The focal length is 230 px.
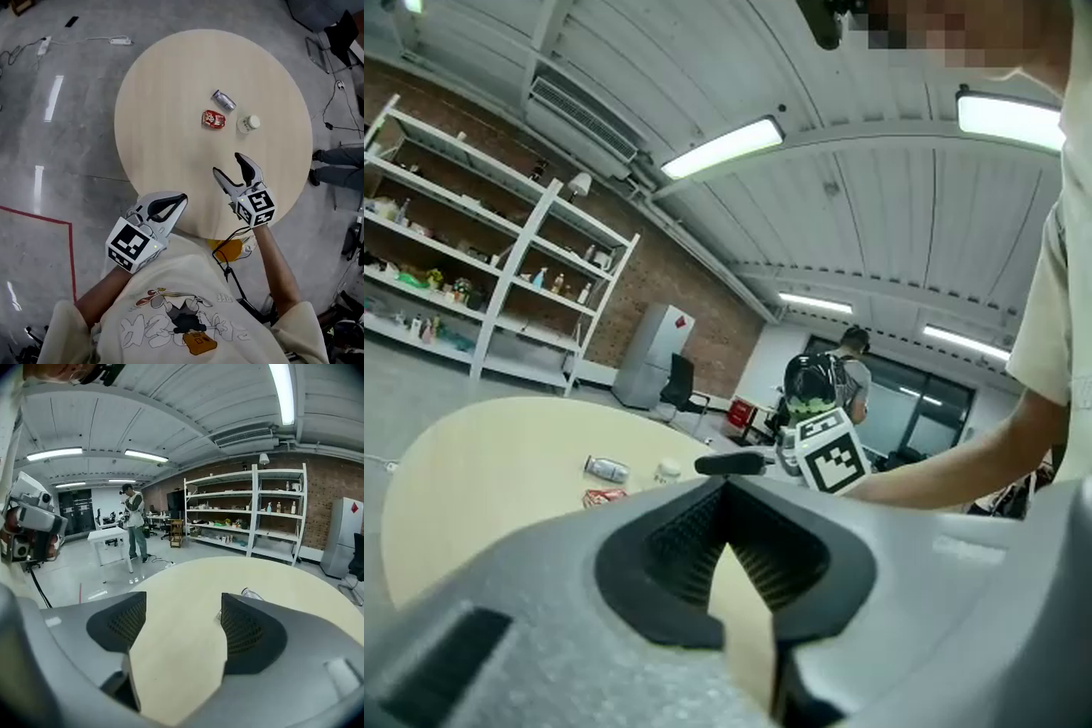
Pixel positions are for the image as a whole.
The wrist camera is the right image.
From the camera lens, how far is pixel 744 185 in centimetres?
210.4

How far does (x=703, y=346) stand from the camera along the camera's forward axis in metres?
4.484

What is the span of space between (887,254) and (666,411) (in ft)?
12.302

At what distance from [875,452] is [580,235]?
5.946 meters

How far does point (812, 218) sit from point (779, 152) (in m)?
1.046

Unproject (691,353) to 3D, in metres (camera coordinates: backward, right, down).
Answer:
(-4.328, -0.695, -0.205)

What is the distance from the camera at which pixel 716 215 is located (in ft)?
9.442

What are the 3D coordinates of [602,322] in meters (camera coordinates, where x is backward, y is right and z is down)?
(-2.939, -1.745, -0.580)

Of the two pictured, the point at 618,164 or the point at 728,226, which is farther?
the point at 728,226

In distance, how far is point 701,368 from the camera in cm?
466.3

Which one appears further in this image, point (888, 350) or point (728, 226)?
point (888, 350)

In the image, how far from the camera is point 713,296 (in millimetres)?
4261

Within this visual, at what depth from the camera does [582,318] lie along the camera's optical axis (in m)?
2.675

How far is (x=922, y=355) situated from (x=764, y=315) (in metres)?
3.318

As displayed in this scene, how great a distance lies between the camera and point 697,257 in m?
3.618

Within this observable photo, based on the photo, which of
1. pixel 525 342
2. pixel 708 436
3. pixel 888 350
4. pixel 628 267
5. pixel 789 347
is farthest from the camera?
pixel 789 347

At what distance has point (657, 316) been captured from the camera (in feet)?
9.962
